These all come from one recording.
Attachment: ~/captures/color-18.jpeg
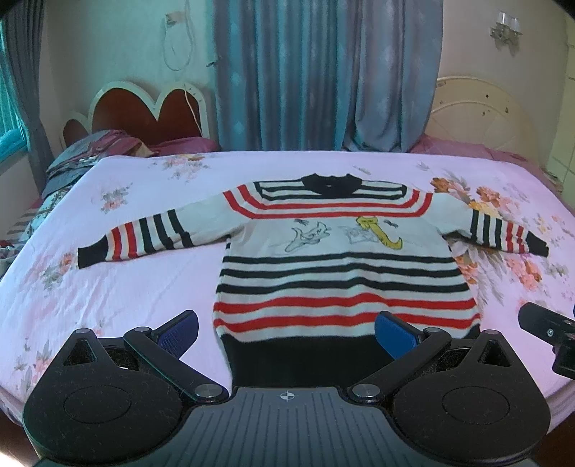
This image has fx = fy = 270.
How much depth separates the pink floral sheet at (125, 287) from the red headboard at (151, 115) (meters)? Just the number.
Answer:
1.164
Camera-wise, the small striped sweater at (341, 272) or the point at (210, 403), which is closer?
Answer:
point at (210, 403)
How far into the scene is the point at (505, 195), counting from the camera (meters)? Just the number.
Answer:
0.623
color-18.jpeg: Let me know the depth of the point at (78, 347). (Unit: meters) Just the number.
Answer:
0.070
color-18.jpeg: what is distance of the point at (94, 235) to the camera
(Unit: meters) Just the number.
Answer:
0.498
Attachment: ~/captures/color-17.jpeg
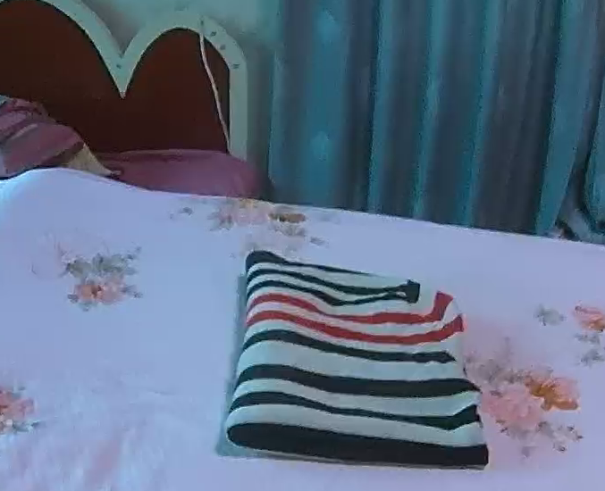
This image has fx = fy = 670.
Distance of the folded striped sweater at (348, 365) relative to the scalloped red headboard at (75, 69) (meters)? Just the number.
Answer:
1.655
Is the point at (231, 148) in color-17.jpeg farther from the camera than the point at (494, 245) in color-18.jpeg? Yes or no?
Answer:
Yes
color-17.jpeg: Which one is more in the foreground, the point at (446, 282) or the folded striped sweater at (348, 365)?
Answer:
folded striped sweater at (348, 365)
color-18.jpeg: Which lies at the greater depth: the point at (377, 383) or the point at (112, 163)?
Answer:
point at (112, 163)
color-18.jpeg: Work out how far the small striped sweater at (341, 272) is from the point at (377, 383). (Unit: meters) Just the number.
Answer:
0.360
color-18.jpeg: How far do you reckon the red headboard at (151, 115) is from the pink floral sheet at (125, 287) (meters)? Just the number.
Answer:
1.695
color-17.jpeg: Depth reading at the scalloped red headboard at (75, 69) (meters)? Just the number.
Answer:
1.922
